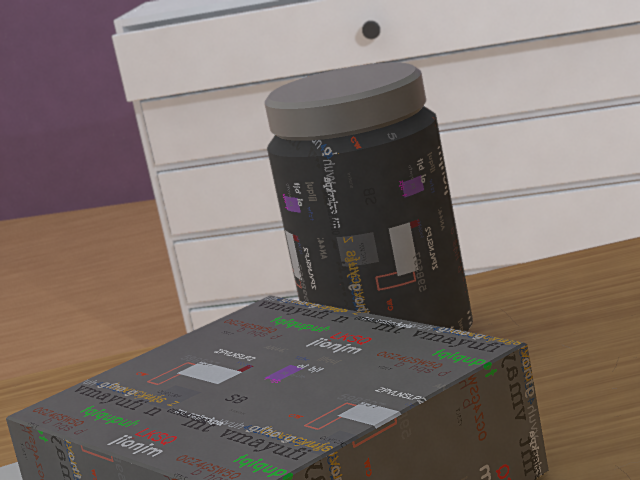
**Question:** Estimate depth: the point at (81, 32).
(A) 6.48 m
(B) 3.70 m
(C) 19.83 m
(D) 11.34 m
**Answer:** B

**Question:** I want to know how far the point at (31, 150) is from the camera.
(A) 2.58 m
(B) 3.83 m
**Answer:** B

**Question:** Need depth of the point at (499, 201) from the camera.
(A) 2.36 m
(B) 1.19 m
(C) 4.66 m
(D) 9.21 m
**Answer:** A

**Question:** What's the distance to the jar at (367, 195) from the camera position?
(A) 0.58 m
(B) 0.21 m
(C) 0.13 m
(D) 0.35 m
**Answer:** A

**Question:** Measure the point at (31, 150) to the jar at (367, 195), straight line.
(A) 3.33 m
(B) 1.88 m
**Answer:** A

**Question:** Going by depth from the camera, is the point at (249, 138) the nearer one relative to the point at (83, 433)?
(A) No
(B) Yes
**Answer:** A

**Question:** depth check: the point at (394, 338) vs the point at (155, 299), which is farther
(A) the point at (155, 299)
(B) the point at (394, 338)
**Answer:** A

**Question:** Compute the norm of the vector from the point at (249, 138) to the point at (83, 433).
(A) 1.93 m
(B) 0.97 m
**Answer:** A

